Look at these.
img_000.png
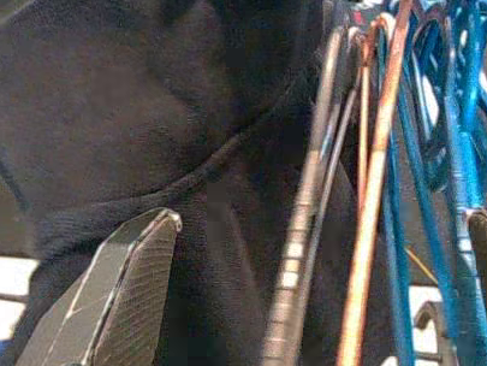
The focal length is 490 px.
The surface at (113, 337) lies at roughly 7.5cm from the camera.
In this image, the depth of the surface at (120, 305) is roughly 7.9cm.
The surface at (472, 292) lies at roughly 10.7cm from the camera.
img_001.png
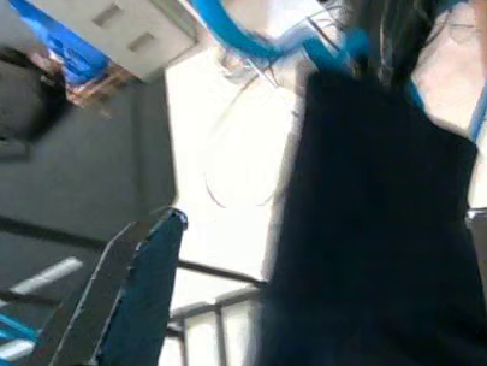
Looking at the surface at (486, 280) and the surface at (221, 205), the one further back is the surface at (221, 205).
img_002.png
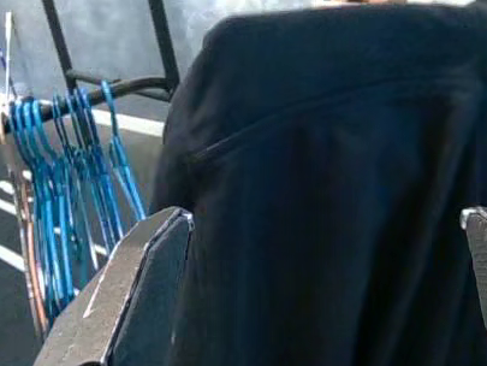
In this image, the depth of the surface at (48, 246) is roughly 50.5cm.
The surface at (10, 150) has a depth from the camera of 51.3cm.
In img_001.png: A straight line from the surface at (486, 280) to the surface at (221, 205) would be 122.2cm long.
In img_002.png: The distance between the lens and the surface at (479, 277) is 10.0cm.
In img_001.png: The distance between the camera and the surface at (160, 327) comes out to 9.3cm.
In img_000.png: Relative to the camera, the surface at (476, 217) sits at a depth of 10.1cm.
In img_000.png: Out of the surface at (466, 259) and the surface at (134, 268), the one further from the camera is the surface at (466, 259).
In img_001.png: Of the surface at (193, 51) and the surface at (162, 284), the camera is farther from the surface at (193, 51).
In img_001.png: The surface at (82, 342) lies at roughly 7.0cm from the camera.
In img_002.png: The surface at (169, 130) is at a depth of 19.6cm.
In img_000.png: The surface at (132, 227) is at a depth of 9.5cm.
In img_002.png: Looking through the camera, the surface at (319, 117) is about 19.0cm away.
